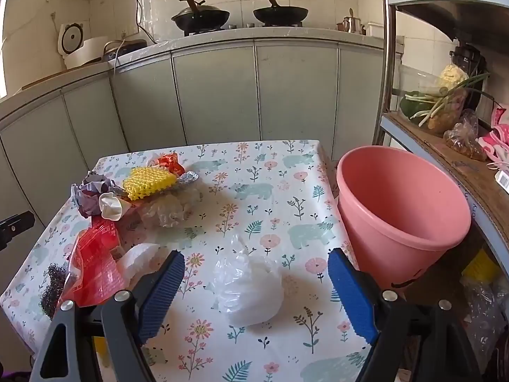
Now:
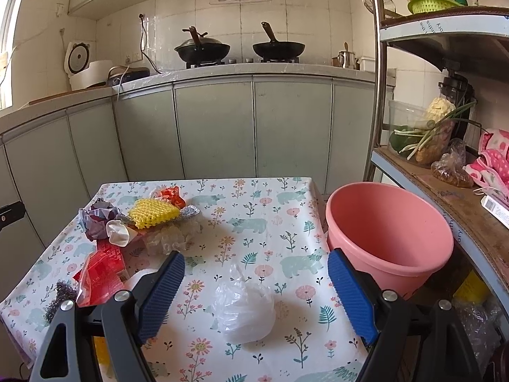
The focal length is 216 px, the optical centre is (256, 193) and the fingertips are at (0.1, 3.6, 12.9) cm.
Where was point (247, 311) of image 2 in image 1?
[250, 291]
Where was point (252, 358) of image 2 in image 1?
[257, 342]
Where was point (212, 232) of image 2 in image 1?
[213, 199]
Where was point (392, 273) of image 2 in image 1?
[407, 245]
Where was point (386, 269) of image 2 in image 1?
[401, 240]
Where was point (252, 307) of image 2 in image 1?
[256, 285]
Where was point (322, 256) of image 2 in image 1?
[333, 224]
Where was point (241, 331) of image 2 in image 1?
[244, 312]
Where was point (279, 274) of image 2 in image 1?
[287, 245]
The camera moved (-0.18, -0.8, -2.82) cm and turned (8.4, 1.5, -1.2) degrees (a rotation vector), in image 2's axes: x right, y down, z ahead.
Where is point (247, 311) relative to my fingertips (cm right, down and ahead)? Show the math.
Match in image 1: (250, 291)
Lens distortion: too large to triangulate
Estimated depth ≈ 16.4 cm
Right of the camera ≈ -0.8 cm
Down from the camera ≈ 10.0 cm
Offset = (right, down, depth) − fingertips = (-0.8, 10.0, 16.4) − (0.1, 3.6, 12.9) = (-0.9, 6.4, 3.5) cm
Between the fingers? no
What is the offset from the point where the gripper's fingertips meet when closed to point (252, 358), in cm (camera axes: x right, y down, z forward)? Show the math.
Match in image 1: (257, 342)
Lens distortion: too large to triangulate
Estimated depth ≈ 15.9 cm
Right of the camera ≈ -0.4 cm
Down from the camera ≈ 15.3 cm
Offset = (right, down, depth) − fingertips = (-0.4, 15.3, 15.9) − (0.1, 3.6, 12.9) = (-0.5, 11.7, 3.0) cm
Between the fingers? no
